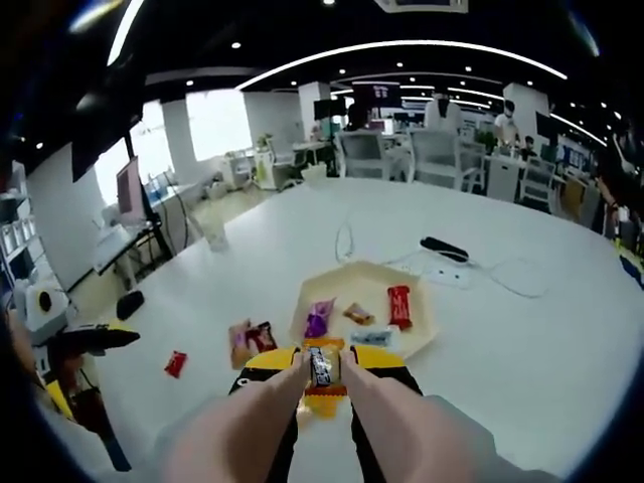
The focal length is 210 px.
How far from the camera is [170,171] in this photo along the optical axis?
3411 millimetres

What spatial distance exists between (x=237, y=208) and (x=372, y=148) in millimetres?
2383

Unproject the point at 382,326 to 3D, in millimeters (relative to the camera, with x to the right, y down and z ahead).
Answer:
(80, 109, 278)

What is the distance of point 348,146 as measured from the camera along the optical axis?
180.5 cm

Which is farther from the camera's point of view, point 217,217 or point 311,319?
point 217,217

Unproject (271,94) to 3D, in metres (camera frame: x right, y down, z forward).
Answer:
(-1.565, -4.441, 4.782)

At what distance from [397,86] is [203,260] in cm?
276.9

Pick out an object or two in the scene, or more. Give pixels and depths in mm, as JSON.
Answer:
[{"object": "shallow beige tray", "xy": [424, 337], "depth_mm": 244}, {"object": "purple-wrapped sweet", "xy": [319, 319], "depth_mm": 283}, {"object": "small dark-wrapped candy bar", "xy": [320, 366], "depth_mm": 105}, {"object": "red bar", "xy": [399, 305], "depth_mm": 296}, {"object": "small orange-brown sweet", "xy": [357, 313], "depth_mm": 302}, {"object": "small red packet", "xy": [175, 362], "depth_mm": 235}]

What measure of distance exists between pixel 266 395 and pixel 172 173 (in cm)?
497.6

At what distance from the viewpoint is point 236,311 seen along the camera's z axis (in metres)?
0.34

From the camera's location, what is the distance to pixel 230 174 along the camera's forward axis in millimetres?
4040

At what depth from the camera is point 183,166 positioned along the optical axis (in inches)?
143.28

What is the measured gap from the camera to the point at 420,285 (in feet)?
1.04

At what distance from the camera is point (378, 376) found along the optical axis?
7.4cm

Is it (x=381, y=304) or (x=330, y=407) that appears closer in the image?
(x=330, y=407)

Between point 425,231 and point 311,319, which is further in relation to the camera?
point 425,231

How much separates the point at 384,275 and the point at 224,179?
15.795ft

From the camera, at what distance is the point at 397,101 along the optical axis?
2.04 m
